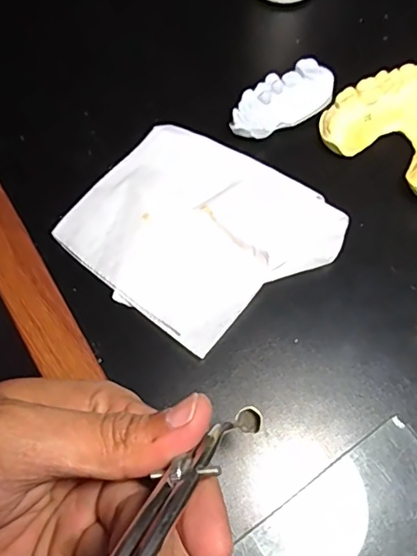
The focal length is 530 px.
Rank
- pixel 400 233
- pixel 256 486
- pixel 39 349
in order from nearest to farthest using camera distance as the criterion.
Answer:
1. pixel 256 486
2. pixel 39 349
3. pixel 400 233

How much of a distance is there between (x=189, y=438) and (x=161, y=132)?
17.2cm

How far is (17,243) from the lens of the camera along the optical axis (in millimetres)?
256

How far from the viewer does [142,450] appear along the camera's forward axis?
14.9cm

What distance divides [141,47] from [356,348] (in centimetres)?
58.2

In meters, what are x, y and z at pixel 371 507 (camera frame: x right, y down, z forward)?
(0.066, 0.093, 0.204)

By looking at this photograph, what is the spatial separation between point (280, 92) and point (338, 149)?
1.59 inches

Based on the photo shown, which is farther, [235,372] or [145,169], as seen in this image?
[145,169]

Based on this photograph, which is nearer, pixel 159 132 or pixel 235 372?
pixel 235 372

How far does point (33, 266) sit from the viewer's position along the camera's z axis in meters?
0.25

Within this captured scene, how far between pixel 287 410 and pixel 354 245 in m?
0.09

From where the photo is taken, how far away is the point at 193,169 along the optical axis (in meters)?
0.27

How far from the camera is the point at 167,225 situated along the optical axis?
25.4 cm

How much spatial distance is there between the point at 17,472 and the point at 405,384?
164 mm

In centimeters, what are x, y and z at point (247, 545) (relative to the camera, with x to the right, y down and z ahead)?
(1.5, 10.6, 19.7)

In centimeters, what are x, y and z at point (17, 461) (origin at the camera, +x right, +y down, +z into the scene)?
(-5.4, 5.2, 14.5)

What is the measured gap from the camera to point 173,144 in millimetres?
273

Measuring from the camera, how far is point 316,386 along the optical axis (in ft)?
0.75

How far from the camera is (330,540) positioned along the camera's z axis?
19.8 centimetres

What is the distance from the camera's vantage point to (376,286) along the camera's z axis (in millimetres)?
249

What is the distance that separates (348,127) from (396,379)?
0.411 ft

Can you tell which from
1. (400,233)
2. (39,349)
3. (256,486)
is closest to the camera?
(256,486)
